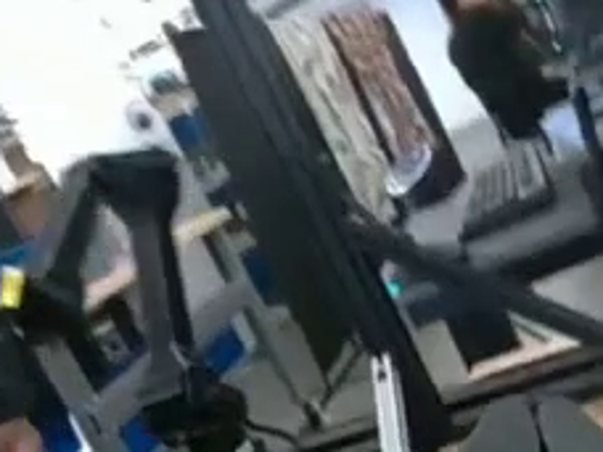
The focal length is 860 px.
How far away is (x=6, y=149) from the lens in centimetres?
444.6

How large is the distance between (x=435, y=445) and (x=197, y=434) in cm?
25.9

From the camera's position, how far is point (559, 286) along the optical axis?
115.5cm

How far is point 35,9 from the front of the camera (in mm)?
4687

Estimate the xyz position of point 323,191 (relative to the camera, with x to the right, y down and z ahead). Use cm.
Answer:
(2.4, -3.0, 78.5)

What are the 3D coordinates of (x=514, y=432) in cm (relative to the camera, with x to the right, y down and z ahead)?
(2.3, 2.3, 9.0)

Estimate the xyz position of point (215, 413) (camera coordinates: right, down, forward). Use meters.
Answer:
(-0.087, 0.200, 0.916)

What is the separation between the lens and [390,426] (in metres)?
0.773

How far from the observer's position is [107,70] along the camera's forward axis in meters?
4.839

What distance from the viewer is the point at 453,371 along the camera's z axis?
0.933 metres

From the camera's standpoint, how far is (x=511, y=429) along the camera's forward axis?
0.091 m

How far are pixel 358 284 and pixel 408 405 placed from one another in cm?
13.0

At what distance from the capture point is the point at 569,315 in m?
0.747

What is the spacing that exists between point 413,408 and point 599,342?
0.191 meters

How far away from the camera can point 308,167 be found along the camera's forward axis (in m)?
0.783
